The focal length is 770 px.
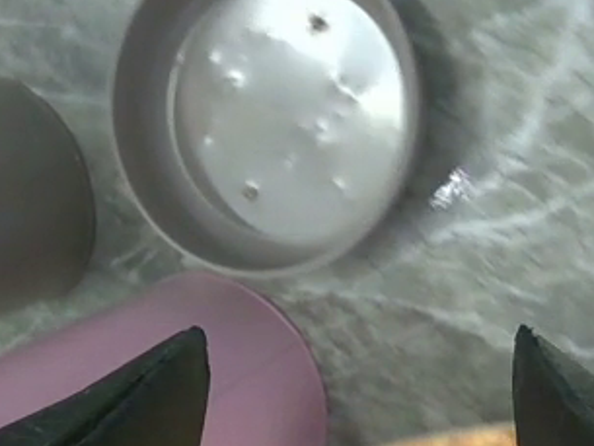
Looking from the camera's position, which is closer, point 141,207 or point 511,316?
point 511,316

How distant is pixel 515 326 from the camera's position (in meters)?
0.26

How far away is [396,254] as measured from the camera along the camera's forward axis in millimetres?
274

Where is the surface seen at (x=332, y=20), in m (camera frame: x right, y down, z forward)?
(0.012, -0.069, 0.266)

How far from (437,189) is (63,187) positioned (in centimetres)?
16.1

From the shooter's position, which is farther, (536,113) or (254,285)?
(254,285)

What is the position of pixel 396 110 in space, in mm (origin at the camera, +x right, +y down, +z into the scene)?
(34, -38, 261)

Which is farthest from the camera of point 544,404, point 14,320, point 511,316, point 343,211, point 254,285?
point 14,320

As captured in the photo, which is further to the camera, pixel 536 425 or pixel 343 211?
pixel 343 211

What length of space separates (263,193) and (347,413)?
93mm

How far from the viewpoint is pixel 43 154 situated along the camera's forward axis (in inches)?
12.85

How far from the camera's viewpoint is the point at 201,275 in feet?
1.06

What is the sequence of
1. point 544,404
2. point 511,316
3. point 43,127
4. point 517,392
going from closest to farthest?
1. point 544,404
2. point 517,392
3. point 511,316
4. point 43,127

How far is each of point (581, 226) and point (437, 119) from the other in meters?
0.06

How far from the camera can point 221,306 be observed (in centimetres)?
29.7

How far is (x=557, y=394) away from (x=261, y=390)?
0.18 metres

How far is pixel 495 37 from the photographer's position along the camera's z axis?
23.9 centimetres

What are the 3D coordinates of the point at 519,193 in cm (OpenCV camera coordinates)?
(7.3, -1.0, 24.6)

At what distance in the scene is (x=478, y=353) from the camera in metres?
0.27

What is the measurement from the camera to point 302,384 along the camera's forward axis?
29.3cm

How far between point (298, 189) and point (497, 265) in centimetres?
7.8

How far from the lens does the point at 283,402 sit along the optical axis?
282mm

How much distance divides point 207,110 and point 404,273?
97 mm
